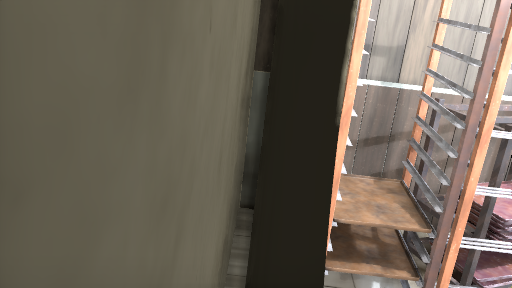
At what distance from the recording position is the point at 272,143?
13.4 centimetres

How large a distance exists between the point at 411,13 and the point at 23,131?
2914 mm

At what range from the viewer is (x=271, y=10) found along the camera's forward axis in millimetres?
2714

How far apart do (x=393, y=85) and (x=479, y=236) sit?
1035 millimetres

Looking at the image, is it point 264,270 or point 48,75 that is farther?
point 48,75

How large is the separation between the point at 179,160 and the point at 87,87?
0.326 metres

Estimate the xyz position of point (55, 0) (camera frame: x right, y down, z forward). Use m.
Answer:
(-0.088, -0.063, 0.207)

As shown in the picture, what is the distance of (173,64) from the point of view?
47.4 centimetres

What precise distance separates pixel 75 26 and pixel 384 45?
2839 millimetres

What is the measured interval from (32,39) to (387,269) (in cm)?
224.7

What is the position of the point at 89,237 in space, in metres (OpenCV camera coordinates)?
(-0.101, 0.057, 0.286)

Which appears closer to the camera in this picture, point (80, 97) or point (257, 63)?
point (80, 97)

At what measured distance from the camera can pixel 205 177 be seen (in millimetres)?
888

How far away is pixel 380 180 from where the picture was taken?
2.605 m

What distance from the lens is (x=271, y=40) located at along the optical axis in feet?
9.082

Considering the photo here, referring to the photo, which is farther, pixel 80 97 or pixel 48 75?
pixel 80 97

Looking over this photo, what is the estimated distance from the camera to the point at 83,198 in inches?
10.57

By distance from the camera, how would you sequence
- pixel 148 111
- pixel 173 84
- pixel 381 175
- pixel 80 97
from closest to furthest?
pixel 80 97 → pixel 148 111 → pixel 173 84 → pixel 381 175

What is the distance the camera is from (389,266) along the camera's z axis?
7.392ft

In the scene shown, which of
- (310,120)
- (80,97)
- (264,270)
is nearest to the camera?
(310,120)

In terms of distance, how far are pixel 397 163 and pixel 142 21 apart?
279.9 cm

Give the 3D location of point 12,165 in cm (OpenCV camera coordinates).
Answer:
(-9.6, 0.9, 18.7)

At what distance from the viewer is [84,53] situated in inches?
9.67
